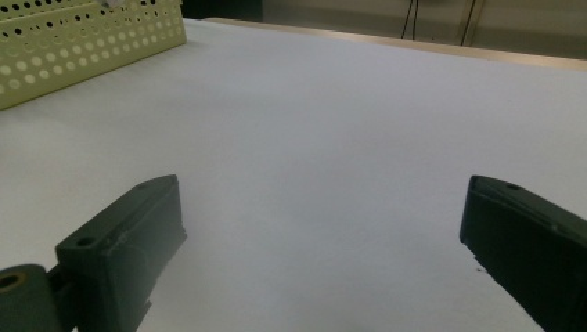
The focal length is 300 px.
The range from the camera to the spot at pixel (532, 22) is 116 centimetres.
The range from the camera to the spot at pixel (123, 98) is 33 centimetres.
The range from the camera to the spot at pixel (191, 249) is 17 centimetres.
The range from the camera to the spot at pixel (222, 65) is 40 centimetres.
